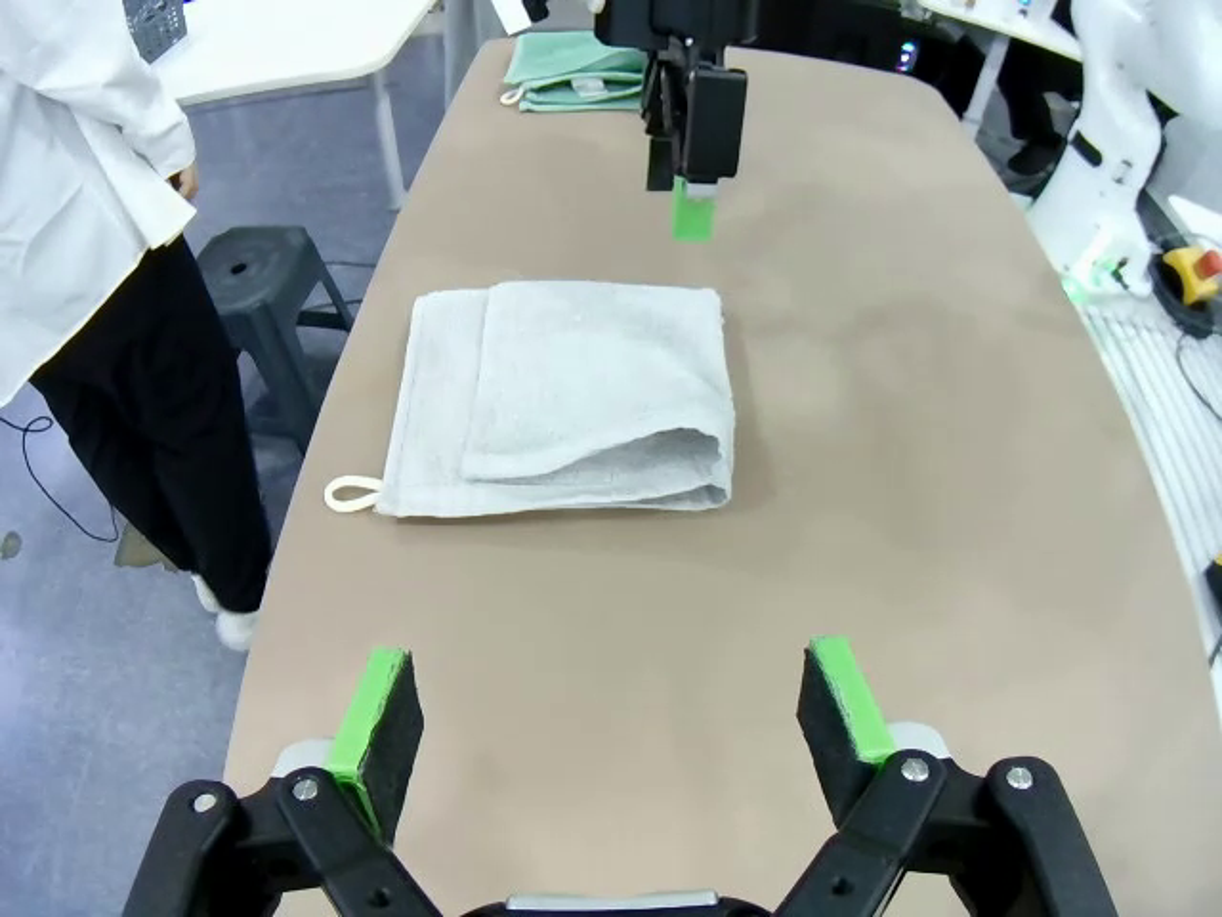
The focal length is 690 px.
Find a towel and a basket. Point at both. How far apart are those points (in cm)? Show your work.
Towel: pixel (558, 392), depth: about 42.8 cm
Basket: pixel (155, 37), depth: about 80.9 cm
Offset in the image plane: about 99.1 cm
Depth offset = 80.9 - 42.8 = 38.1 cm
Straight-line distance = sqrt(offset in the image plane^2 + depth offset^2) = sqrt(99.1^2 + 38.1^2) = 106.2 cm
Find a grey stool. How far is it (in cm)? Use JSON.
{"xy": [260, 268], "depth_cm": 117.8}
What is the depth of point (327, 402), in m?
0.422
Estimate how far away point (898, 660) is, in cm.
33.8
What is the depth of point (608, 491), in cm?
38.9
